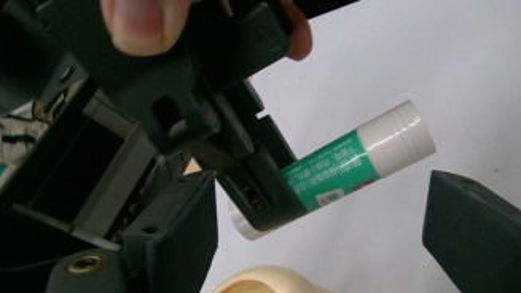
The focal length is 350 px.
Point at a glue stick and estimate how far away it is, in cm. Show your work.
Position in the image: (389, 142)
Edge pixels: (295, 194), (424, 124)
Size in the image = sqrt((424 - 295)^2 + (194 - 124)^2) = 147 px
Physical size: about 6.2 cm
Distance from the camera = focal length * physical size / size in the image = 350 * 6.2 / 147 = 14.8 cm
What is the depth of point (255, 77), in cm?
54.9
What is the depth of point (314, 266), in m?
0.30
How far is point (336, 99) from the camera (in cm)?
39.9
